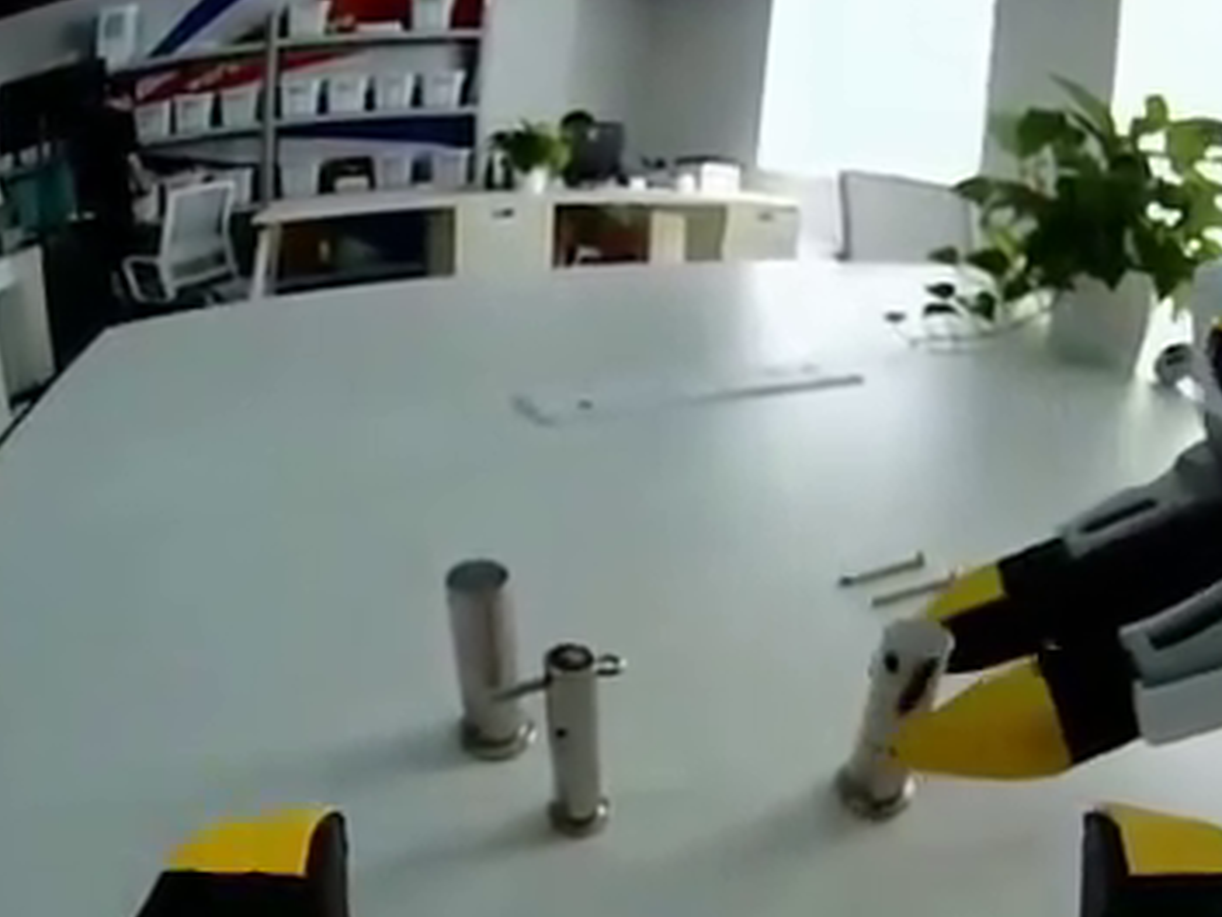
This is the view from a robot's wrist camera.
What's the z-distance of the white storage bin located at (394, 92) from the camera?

It's 4186 millimetres away.

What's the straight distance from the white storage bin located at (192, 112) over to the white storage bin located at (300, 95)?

Estimated: 790 millimetres.

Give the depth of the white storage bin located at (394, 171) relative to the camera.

4405 millimetres.

